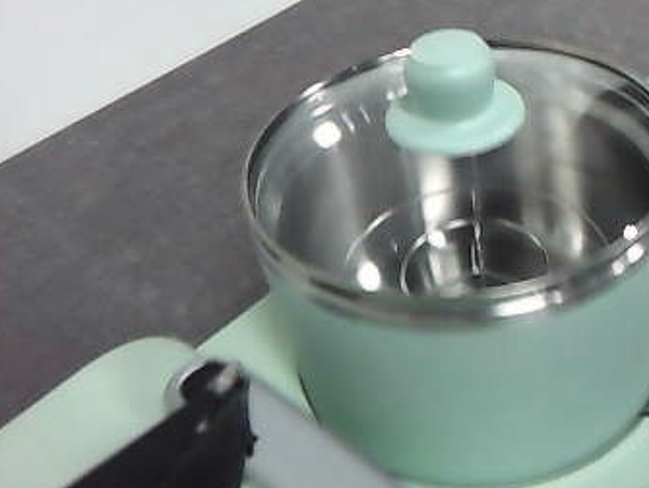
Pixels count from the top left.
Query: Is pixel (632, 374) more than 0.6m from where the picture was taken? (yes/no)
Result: No.
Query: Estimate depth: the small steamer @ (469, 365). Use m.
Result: It's about 0.271m away.
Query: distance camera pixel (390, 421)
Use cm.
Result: I'd estimate 30.5cm.
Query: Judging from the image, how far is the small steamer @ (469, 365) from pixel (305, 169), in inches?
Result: Roughly 4.5in.
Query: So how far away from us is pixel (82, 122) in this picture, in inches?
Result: About 26.7in.
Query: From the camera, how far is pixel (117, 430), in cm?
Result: I'd say 33.5cm.
